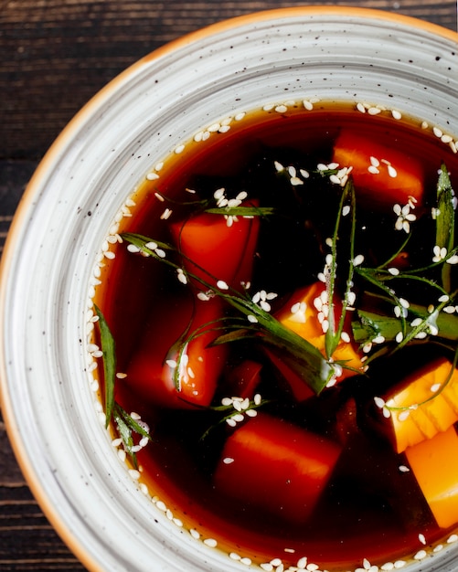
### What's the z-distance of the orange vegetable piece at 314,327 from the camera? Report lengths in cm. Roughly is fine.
23 centimeters

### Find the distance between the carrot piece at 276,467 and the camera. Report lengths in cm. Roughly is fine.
24 centimeters

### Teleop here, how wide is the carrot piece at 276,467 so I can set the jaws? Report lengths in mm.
24 millimeters

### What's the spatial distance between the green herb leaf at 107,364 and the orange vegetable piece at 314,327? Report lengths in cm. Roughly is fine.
5 centimeters

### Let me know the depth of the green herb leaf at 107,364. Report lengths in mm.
238 millimeters

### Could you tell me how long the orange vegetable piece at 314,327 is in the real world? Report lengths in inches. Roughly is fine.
1 inch

